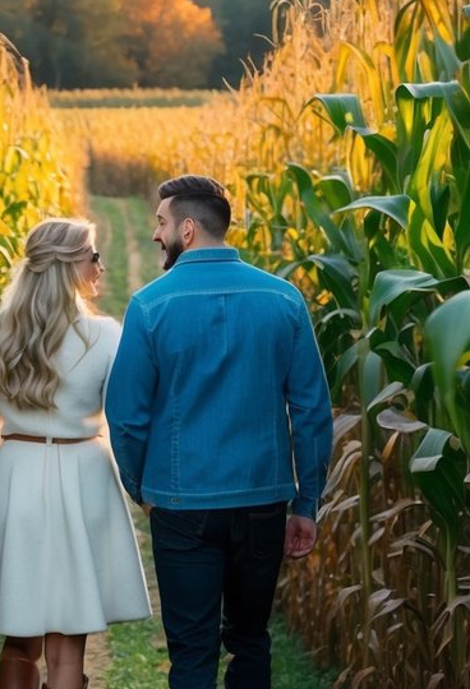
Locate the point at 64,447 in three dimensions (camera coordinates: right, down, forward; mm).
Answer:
(-577, 348, 4885)

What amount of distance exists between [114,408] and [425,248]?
3.64ft

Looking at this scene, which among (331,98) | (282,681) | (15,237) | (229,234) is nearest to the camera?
(331,98)

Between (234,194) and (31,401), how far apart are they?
7636 millimetres

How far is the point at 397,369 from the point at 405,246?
0.92 meters

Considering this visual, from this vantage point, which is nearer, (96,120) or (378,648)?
(378,648)

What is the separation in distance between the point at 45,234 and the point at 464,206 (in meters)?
1.51

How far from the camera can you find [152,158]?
30780 millimetres

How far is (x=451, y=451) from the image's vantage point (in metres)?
4.08

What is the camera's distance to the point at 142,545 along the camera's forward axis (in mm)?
8967

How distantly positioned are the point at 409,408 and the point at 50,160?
451 inches

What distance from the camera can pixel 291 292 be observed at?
4756 mm

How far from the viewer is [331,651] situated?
6.46 metres

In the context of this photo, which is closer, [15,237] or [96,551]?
[96,551]

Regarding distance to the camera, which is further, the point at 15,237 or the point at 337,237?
the point at 15,237

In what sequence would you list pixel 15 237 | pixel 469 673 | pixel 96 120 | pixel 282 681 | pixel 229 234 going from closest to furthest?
1. pixel 469 673
2. pixel 282 681
3. pixel 15 237
4. pixel 229 234
5. pixel 96 120

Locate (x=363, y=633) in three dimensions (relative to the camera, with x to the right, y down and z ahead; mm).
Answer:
(484, 1093, 5479)

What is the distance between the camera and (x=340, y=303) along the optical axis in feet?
18.9

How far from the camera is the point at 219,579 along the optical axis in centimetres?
462

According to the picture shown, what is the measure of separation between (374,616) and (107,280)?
16.2 metres

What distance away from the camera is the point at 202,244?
473 centimetres

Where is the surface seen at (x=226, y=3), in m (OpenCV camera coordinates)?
(-0.40, -15.54, 66.72)

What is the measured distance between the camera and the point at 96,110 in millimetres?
50006
